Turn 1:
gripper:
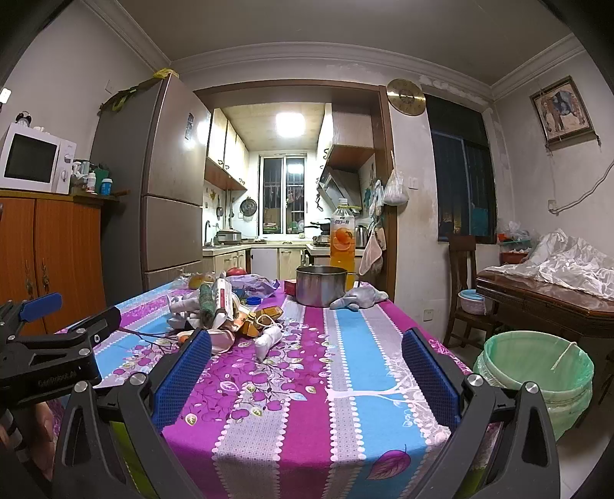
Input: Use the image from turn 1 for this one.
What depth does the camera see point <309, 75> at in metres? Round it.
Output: 1.4 meters
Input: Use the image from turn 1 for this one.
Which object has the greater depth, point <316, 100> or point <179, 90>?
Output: Point <316, 100>
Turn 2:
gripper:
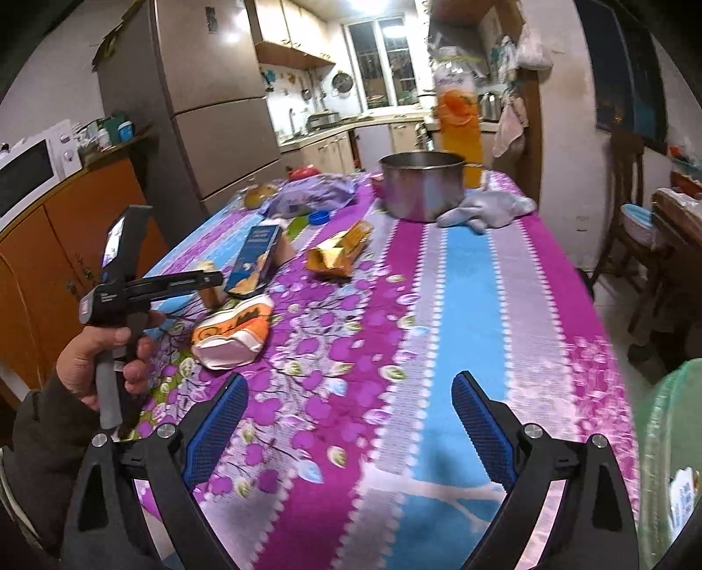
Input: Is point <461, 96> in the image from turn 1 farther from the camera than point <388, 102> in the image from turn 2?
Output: No
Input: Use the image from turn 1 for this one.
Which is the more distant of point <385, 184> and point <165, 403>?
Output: Point <385, 184>
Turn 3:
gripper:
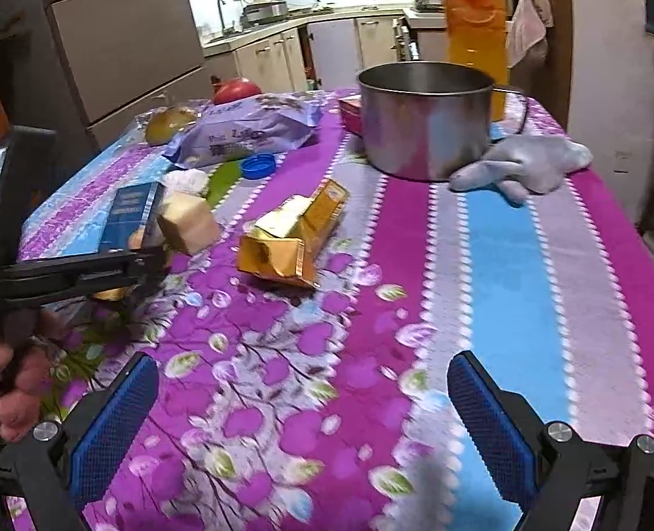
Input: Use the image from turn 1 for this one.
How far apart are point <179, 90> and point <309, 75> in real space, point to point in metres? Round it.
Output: 1.0 meters
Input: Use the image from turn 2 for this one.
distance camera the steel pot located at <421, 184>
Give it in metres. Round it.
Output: 0.3 meters
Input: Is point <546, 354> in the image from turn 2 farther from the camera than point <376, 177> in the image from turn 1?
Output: No
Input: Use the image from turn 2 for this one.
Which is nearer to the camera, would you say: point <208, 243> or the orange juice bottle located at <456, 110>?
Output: The orange juice bottle located at <456, 110>
